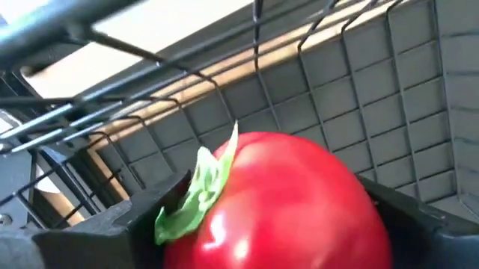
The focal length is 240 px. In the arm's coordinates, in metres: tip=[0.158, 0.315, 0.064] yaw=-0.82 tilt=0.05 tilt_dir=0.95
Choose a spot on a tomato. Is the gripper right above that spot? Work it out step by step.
Tomato: pixel (281, 202)
Spot straight below the gripper: (263, 179)
Error right in the image ≈ 0.002 m
Error up in the image ≈ 0.012 m, after correcting for the viewing angle (in raw pixels, the point is below the landing spot)
Image right, in the arm's axes = (cos(yaw), sin(yaw)) = (cos(-0.82), sin(-0.82)) = (0.682, -0.731)
Image up, in the arm's axes = (-sin(yaw), cos(yaw)) = (0.731, 0.682)
Move = error right × image right + error up × image up = 0.002 × (0.682, -0.731) + 0.012 × (0.731, 0.682) = (0.010, 0.007) m
Target = tip + move = (0.158, 0.315) + (0.010, 0.007) = (0.168, 0.322) m
Length of the move = √(0.010² + 0.007²) = 0.012 m
Lined up (within 0.02 m)? 0.012 < 0.02, so yes
